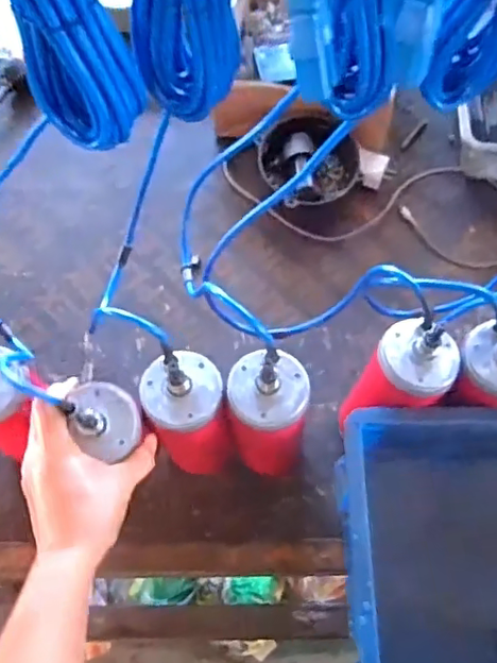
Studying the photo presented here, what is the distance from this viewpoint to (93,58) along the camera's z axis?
40.4cm

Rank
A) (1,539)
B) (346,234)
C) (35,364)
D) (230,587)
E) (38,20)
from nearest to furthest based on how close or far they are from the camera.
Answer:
(38,20) → (1,539) → (35,364) → (346,234) → (230,587)

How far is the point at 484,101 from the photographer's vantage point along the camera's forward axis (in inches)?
34.97

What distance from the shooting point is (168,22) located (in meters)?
0.412

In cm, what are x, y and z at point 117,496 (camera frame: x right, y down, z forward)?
(-11.0, 14.0, 50.7)

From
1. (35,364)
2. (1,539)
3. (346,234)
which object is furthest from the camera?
(346,234)

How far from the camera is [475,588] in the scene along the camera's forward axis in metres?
0.720

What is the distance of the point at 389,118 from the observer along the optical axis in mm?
831

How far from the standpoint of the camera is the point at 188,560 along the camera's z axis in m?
0.616

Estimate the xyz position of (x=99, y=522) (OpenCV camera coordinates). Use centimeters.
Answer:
(-12.2, 15.7, 49.1)

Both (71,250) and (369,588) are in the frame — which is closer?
(369,588)

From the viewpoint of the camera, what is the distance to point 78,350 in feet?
2.455

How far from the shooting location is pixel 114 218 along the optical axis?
0.836m

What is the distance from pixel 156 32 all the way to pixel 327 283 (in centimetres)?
41.6

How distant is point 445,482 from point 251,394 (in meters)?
0.358

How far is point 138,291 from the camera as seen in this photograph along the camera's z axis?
0.786m

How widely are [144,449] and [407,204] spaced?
0.503 m

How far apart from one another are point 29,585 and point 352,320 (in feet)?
1.527

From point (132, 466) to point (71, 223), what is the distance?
43.3 cm

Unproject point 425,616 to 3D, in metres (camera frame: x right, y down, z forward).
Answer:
(0.228, 0.367, 0.743)

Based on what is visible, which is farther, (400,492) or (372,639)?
(400,492)

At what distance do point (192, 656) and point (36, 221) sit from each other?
966 millimetres

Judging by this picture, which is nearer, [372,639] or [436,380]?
[372,639]
